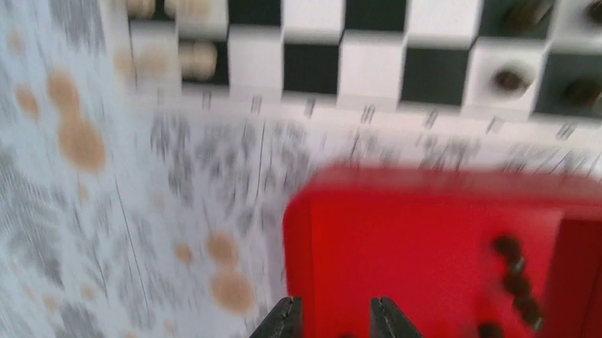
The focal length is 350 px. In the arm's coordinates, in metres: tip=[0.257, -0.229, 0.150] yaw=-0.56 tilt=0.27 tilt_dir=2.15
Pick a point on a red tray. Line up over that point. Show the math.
Red tray: at (391, 230)
Going straight down, the gripper lands at: (377, 200)
Offset right in the image ≈ 0.004 m
Offset up in the image ≈ -0.038 m
Image right, in the arm's axes = (cos(yaw), sin(yaw)) = (cos(-0.56), sin(-0.56)) = (0.847, -0.531)
Image up, in the arm's axes = (-sin(yaw), cos(yaw)) = (0.531, 0.847)
Move = offset right × image right + offset up × image up = 0.004 × (0.847, -0.531) + (-0.038) × (0.531, 0.847) = (-0.017, -0.034) m
Target = tip + move = (0.257, -0.229) + (-0.017, -0.034) = (0.240, -0.263) m
Length of the move = √((-0.017)² + (-0.034)²) = 0.038 m
Lined up before moving (within 0.02 m)? 0.038 ≥ 0.02, so no
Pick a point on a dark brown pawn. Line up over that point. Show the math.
Dark brown pawn: at (506, 246)
Going straight down, the gripper lands at: (377, 200)
Offset right in the image ≈ 0.075 m
Offset up in the image ≈ -0.039 m
Image right, in the arm's axes = (cos(yaw), sin(yaw)) = (cos(-0.56), sin(-0.56)) = (0.847, -0.531)
Image up, in the arm's axes = (-sin(yaw), cos(yaw)) = (0.531, 0.847)
Move = offset right × image right + offset up × image up = 0.075 × (0.847, -0.531) + (-0.039) × (0.531, 0.847) = (0.043, -0.073) m
Target = tip + move = (0.257, -0.229) + (0.043, -0.073) = (0.300, -0.302) m
Length of the move = √(0.043² + (-0.073)²) = 0.085 m
Lined up before moving (within 0.02 m)? 0.085 ≥ 0.02, so no
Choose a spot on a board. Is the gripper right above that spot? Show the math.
Board: at (380, 64)
Going straight down, the gripper lands at: (377, 200)
Offset right in the image ≈ -0.006 m
Offset up in the image ≈ 0.068 m
Image right, in the arm's axes = (cos(yaw), sin(yaw)) = (cos(-0.56), sin(-0.56)) = (0.847, -0.531)
Image up, in the arm's axes = (-sin(yaw), cos(yaw)) = (0.531, 0.847)
Move = offset right × image right + offset up × image up = -0.006 × (0.847, -0.531) + 0.068 × (0.531, 0.847) = (0.031, 0.061) m
Target = tip + move = (0.257, -0.229) + (0.031, 0.061) = (0.288, -0.168) m
Length of the move = √(0.031² + 0.061²) = 0.068 m
Lined up (within 0.02 m)? 0.068 ≥ 0.02, so no
